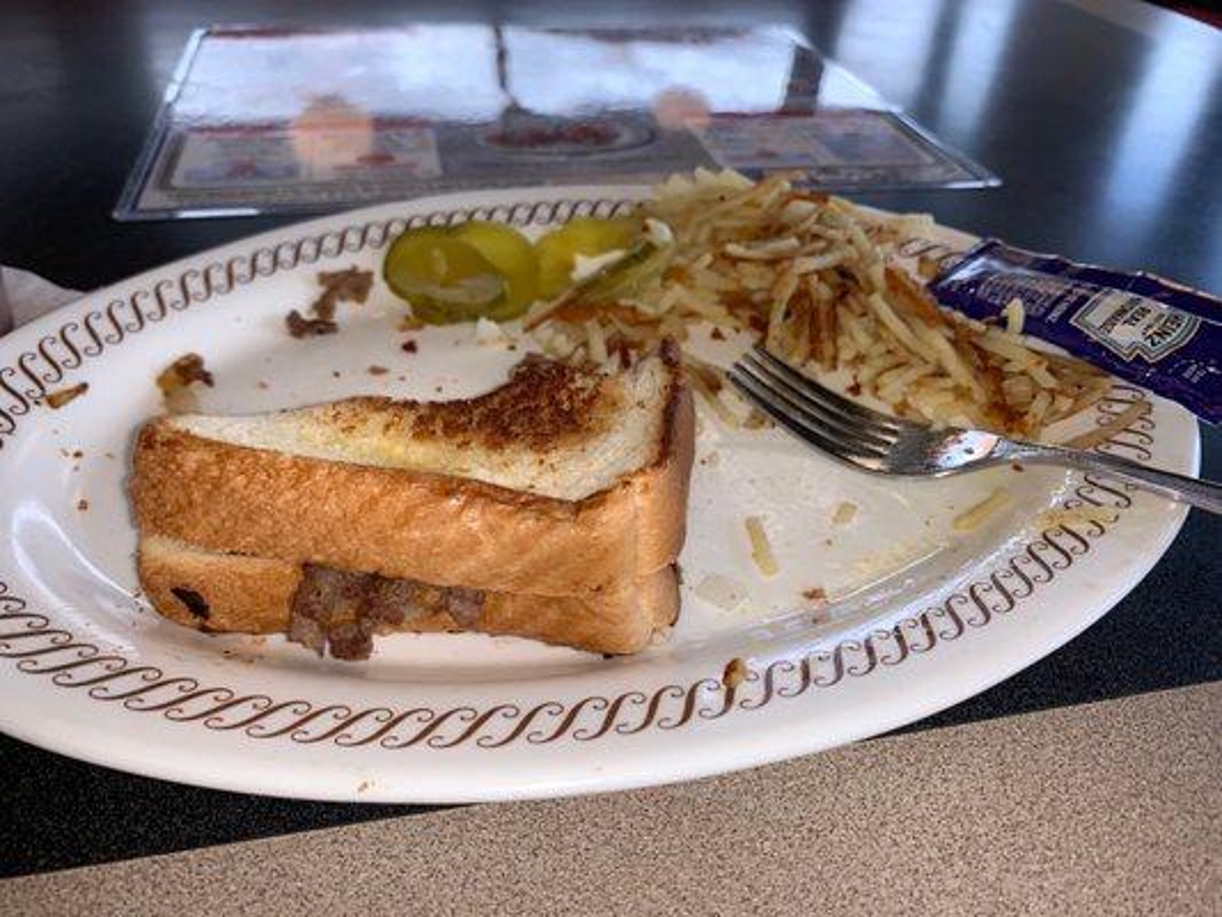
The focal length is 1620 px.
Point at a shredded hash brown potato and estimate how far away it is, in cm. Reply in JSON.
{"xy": [819, 312], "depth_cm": 43.7}
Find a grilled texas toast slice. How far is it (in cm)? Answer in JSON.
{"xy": [443, 480], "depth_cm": 33.1}
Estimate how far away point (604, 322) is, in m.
0.445
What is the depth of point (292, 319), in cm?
43.8
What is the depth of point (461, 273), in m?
0.445
